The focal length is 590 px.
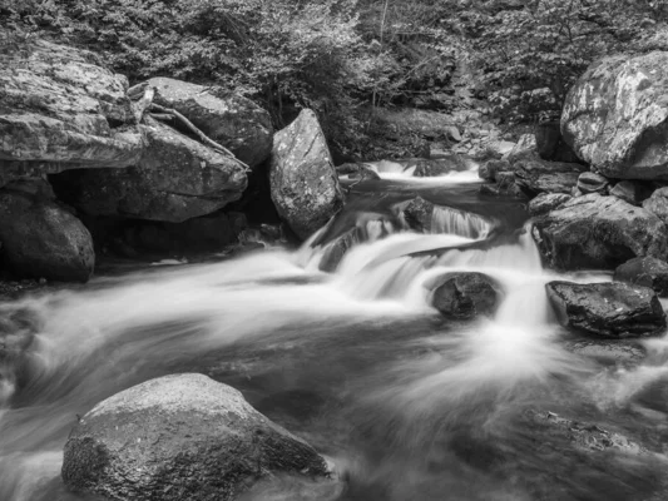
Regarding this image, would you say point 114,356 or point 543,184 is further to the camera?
point 543,184

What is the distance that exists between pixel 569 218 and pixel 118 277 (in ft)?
21.8

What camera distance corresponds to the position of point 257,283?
347 inches

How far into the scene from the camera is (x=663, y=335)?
629cm

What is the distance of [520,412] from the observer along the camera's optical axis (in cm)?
511

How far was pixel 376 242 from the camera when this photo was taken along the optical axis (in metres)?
9.65

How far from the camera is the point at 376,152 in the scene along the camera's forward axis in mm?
15720

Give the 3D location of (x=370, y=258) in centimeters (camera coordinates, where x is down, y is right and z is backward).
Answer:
(13, 57, -925)

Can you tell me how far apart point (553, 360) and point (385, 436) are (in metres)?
2.23

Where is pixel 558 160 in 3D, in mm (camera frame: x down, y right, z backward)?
(-1675, 4194, -11086)

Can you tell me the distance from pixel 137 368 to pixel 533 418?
386 centimetres

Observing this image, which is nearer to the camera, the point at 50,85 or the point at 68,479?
the point at 68,479

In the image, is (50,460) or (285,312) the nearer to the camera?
(50,460)

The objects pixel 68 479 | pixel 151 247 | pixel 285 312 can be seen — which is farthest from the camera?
pixel 151 247

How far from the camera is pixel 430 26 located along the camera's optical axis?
1945 centimetres

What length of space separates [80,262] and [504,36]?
8492 mm

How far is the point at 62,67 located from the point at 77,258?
99.5 inches

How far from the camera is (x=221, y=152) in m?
9.19

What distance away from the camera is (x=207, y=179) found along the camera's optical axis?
29.0ft

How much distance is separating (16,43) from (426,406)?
634cm

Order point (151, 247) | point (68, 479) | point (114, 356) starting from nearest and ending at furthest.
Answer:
point (68, 479) < point (114, 356) < point (151, 247)

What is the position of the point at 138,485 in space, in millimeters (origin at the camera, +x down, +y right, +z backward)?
(1362, -1134, -3419)

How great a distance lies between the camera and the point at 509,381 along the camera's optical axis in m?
5.75
